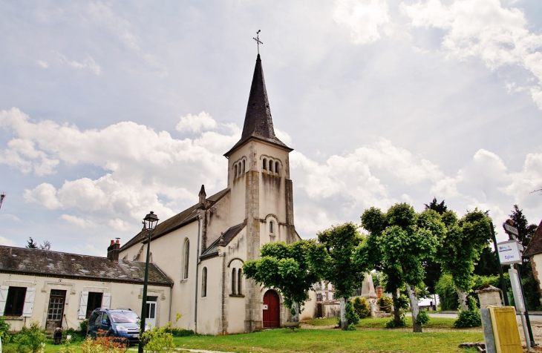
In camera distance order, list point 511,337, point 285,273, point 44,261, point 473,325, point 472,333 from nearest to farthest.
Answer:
1. point 511,337
2. point 472,333
3. point 473,325
4. point 285,273
5. point 44,261

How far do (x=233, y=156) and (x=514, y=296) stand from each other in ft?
79.5

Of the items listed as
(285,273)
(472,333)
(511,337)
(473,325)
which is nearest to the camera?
(511,337)

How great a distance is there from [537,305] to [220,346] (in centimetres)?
2955

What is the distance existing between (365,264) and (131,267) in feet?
64.7

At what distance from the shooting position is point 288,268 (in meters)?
21.8

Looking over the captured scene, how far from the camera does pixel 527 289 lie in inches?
1303

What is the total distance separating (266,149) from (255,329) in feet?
45.0

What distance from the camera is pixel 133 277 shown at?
28.9 meters

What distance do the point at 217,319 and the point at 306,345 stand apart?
11234mm

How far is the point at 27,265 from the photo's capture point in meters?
24.8

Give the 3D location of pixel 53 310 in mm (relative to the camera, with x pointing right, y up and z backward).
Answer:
(-14127, -8718, -24656)

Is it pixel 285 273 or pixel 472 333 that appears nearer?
pixel 472 333

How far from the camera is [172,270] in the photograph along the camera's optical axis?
103 feet

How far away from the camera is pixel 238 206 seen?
2962 centimetres

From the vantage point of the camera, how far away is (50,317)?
2445 cm

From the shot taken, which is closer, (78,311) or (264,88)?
(78,311)

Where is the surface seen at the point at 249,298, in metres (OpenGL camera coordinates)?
(-1.46, -8.43, -26.17)

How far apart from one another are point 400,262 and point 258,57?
26.1m

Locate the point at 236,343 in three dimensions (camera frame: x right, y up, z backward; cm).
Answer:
(-163, -791, -1791)

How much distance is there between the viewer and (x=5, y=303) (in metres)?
22.9

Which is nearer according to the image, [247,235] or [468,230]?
[468,230]

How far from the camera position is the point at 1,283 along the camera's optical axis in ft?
76.2
